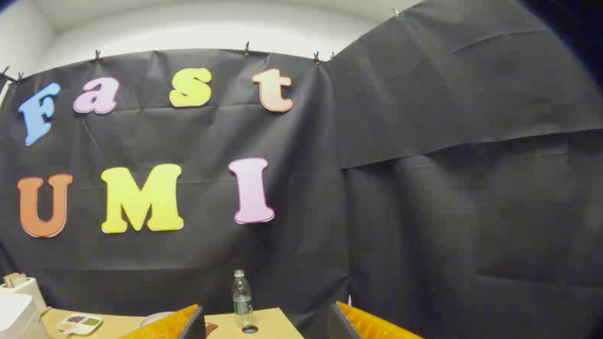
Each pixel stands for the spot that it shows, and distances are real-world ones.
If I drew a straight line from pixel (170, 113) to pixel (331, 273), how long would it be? ~114.6cm
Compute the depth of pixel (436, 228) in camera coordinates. Pixel (436, 228) sits about 73.7cm away.
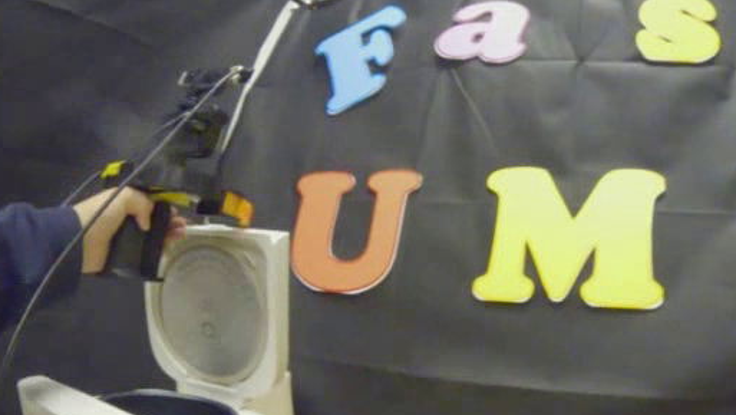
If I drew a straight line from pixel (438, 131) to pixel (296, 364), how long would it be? ~66.3cm
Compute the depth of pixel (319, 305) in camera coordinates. Pixel (319, 305) sits about 101.1cm away.
